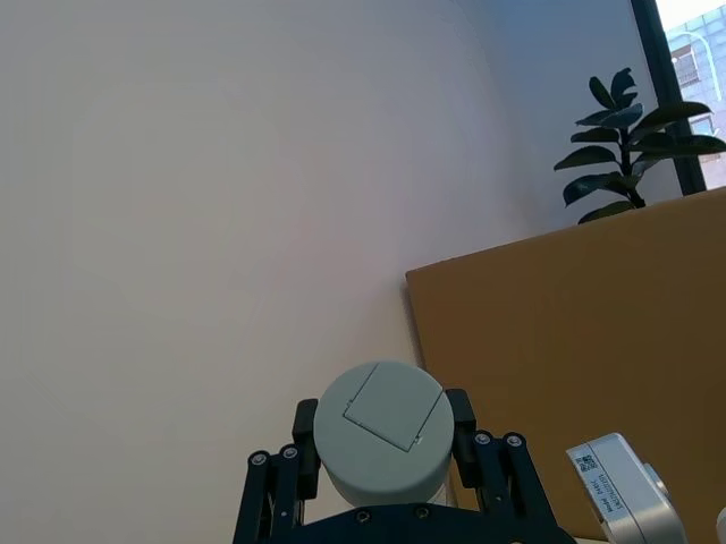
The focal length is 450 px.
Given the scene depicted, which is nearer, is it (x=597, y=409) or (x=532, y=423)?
(x=597, y=409)

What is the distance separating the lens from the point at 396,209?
0.98 meters

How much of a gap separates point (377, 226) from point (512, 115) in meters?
1.25

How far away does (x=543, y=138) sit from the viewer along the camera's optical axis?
72.21 inches

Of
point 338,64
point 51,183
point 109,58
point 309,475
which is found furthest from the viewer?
point 338,64

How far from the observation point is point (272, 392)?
2.082 ft

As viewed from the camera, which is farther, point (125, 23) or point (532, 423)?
point (532, 423)

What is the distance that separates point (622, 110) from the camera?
1373mm

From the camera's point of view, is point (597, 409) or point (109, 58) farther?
point (597, 409)

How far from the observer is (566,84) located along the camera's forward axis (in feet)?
6.00

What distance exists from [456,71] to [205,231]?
1135 mm

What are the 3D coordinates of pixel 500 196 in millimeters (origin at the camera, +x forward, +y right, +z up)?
(1520, 462, 234)

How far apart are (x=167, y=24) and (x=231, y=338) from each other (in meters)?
0.45

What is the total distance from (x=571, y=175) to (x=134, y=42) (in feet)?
5.55

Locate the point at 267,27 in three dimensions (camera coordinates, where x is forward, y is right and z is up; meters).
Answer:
(0.786, -0.173, 0.421)

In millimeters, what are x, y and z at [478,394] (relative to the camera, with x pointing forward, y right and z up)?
(850, 216, -247)

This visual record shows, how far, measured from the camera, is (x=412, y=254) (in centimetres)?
99.4

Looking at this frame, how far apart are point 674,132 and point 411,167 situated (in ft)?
4.35

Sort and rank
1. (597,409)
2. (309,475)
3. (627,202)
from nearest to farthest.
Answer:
1. (309,475)
2. (597,409)
3. (627,202)

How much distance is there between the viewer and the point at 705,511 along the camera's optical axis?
0.65 metres

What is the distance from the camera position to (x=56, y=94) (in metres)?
0.49

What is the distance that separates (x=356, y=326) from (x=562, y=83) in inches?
62.09

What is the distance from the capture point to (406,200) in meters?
1.02
